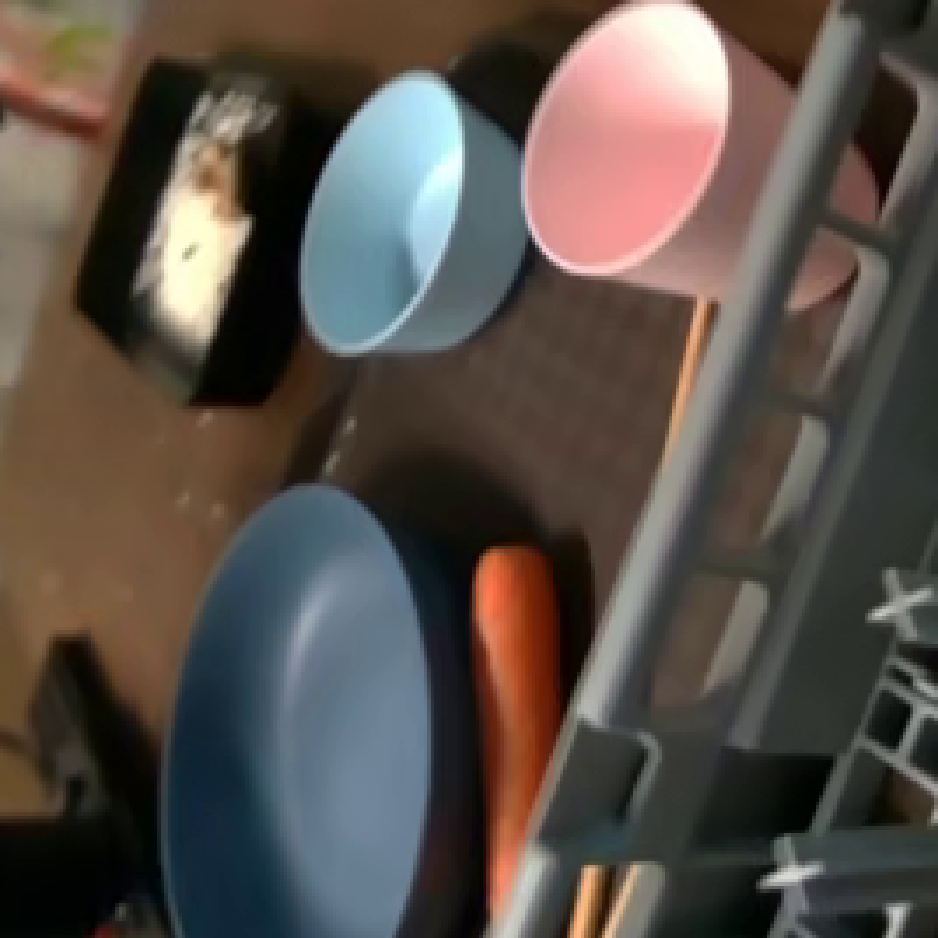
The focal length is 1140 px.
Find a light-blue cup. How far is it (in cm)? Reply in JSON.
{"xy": [372, 229], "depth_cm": 51.9}
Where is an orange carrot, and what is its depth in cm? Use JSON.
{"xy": [512, 589], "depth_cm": 38.6}
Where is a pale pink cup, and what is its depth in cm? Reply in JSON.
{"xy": [659, 117], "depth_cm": 33.3}
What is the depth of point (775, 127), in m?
0.29
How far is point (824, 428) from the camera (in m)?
0.25
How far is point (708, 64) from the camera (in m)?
0.31
